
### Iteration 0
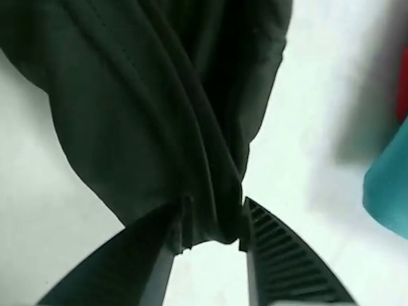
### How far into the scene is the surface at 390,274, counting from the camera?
166 millimetres


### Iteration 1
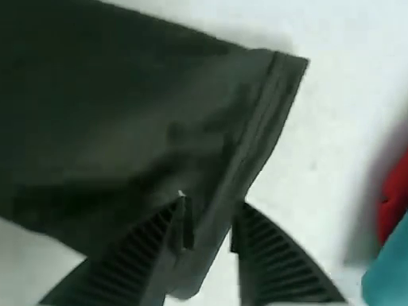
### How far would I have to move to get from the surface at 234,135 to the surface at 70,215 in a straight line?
109 millimetres

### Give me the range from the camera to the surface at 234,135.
198 millimetres


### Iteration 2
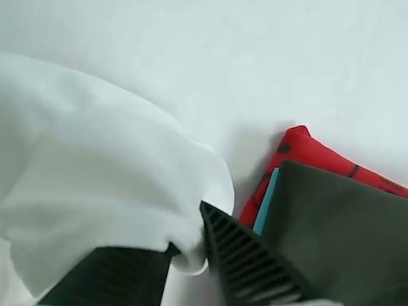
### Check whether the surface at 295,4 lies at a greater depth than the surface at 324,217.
yes

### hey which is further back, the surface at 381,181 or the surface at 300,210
the surface at 381,181

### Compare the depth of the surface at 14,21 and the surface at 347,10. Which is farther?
the surface at 347,10

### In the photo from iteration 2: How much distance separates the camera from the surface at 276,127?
252 millimetres

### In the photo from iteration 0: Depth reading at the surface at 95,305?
81 millimetres

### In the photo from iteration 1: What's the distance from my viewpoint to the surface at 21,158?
212 millimetres

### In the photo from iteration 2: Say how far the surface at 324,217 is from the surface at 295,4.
160 millimetres

